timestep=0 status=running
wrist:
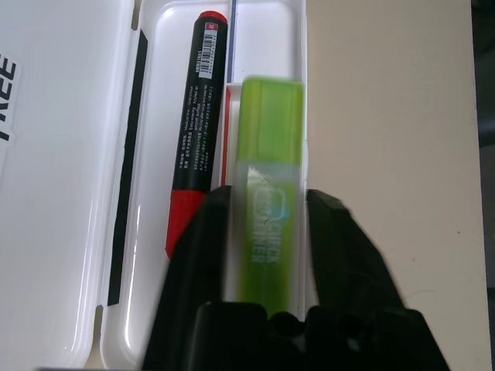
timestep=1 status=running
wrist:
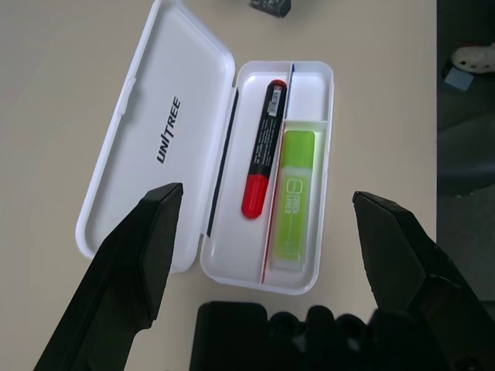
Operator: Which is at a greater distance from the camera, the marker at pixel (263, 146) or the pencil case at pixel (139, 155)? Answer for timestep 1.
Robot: Farther: the marker
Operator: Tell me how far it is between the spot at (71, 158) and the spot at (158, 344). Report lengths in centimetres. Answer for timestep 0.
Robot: 10.6 centimeters or so.
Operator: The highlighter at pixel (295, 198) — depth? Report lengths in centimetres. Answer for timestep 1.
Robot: Around 23.3 centimeters.
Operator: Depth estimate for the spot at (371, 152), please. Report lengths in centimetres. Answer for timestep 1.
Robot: 24.6 centimeters, roughly.
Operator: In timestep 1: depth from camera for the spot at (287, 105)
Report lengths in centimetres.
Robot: It's 27.1 centimeters away.
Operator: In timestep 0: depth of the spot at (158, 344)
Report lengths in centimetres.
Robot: It's roughly 6.0 centimeters from the lens.
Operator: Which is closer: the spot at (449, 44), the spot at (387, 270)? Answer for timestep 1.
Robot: The spot at (387, 270) is in front.
